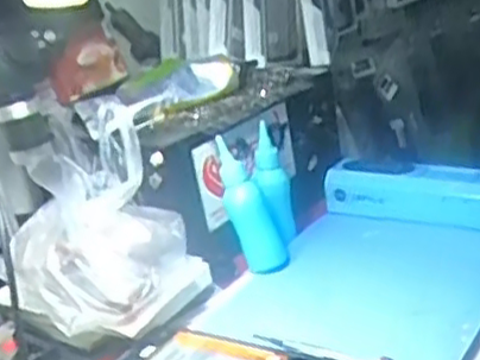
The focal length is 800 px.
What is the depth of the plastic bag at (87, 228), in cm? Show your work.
Edges: (48, 157), (140, 335)
Actual size ≈ 16.1 cm
Size in pixels = √((140 − 48)² + (335 − 157)²) = 200 px
Distance from the camera = focal length × actual size ÷ size in pixels = 800 × 16.1 ÷ 200 = 64.4 cm
